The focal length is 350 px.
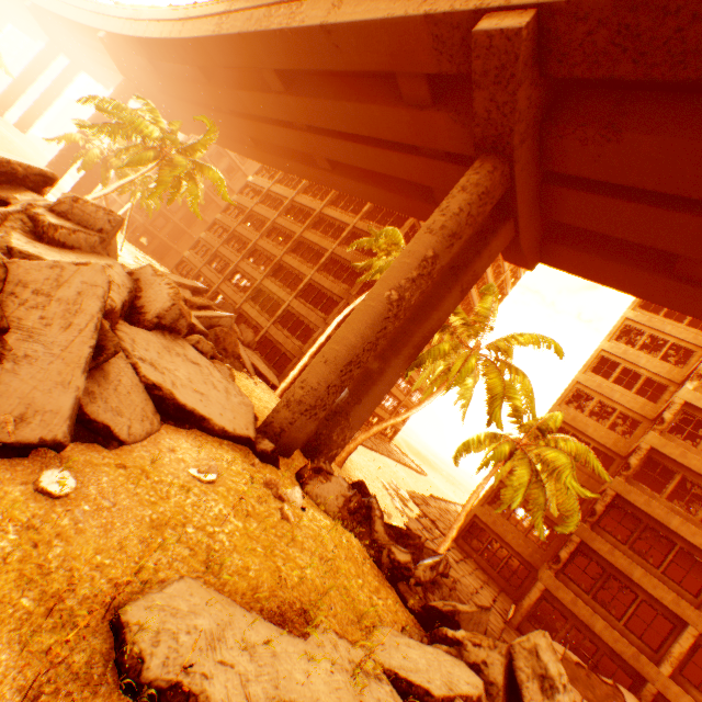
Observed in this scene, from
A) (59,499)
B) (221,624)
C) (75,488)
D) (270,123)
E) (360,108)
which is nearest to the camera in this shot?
(221,624)

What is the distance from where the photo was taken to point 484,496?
81.9 feet

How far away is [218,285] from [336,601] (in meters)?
34.7

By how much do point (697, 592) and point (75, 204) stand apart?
1113 inches

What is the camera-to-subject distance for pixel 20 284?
5.48m

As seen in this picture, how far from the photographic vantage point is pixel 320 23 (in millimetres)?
15500

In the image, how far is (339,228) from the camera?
35344mm

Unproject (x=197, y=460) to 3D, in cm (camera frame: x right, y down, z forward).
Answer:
(-348, 248, 799)

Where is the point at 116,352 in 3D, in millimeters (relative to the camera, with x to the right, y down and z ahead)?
(-4655, 33, 6977)

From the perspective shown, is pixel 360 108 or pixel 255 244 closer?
pixel 360 108

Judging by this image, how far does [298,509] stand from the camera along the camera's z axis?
904 cm

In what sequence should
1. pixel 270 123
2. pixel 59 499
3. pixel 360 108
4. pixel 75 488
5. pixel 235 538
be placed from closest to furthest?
1. pixel 59 499
2. pixel 75 488
3. pixel 235 538
4. pixel 360 108
5. pixel 270 123

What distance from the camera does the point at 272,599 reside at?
17.9ft

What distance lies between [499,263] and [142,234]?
157 feet

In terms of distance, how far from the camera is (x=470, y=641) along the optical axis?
6980 millimetres

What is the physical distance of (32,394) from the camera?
515 cm

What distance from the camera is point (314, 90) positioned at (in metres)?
20.8

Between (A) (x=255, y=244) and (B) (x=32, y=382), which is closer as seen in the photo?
(B) (x=32, y=382)

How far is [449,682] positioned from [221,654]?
3.87 metres

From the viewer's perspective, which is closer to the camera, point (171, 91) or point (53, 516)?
point (53, 516)

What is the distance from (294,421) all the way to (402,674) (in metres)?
7.69

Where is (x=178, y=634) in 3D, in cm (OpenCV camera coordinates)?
(-198, 326, 403)

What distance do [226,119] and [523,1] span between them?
3063 centimetres
